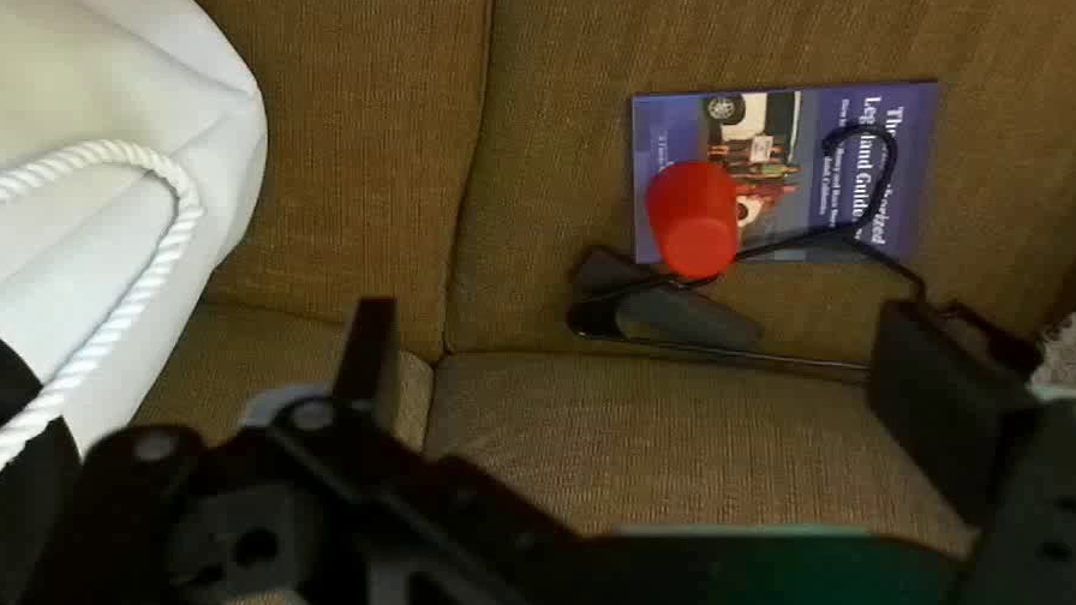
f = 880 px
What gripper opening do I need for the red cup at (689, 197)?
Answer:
To grasp the red cup at (689, 197), the gripper must open about 7.0 centimetres.
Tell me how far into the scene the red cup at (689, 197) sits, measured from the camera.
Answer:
The image puts the red cup at (689, 197) at a depth of 69.0 centimetres.
